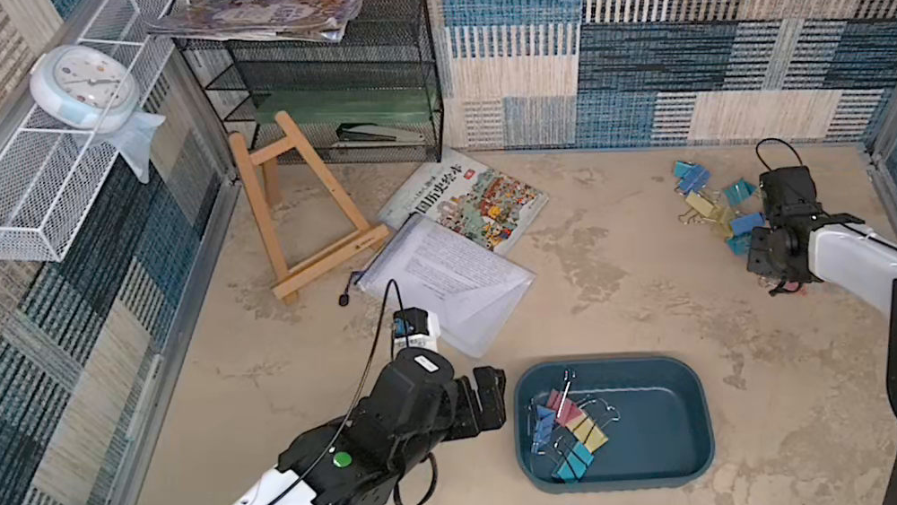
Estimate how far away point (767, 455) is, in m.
0.885
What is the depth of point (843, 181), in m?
1.196
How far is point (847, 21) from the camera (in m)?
1.075
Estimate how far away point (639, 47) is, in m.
1.104
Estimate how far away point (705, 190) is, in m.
1.162
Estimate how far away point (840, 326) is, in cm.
99.9
